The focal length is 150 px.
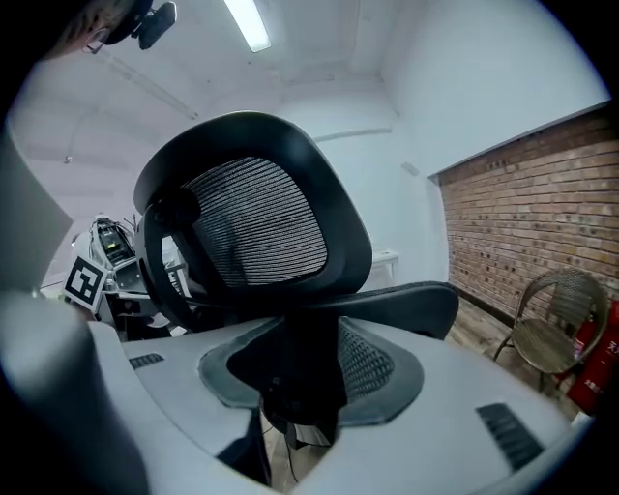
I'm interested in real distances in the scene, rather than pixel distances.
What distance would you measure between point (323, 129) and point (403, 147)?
103.8cm

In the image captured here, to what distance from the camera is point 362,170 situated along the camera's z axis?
1.567 meters

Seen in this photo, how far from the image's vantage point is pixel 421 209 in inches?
60.15

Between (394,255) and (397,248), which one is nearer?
(394,255)

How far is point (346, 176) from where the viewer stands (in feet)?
5.234

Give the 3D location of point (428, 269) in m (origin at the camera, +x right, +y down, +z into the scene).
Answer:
(1.551, 0.313, 1.603)

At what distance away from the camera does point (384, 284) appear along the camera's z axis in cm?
174.0

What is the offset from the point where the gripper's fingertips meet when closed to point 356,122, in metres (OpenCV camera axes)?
(0.576, -1.599, 1.358)

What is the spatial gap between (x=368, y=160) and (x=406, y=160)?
0.517 meters

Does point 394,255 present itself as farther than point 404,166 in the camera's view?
No

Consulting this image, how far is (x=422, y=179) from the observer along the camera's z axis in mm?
1425

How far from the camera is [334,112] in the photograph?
146.9cm

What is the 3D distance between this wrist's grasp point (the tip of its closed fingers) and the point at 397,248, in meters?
1.886

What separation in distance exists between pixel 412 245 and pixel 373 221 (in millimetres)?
605

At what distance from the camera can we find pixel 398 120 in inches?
54.64

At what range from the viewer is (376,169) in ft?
5.074

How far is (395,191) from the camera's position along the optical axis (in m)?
1.563

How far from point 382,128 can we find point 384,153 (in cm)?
36.0

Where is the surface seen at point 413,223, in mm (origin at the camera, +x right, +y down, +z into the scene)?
(1276, -271, 1592)

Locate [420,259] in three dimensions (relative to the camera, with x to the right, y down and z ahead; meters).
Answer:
(1.429, 0.184, 1.647)

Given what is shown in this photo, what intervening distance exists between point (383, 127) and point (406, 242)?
1500 mm

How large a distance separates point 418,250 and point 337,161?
4.953ft
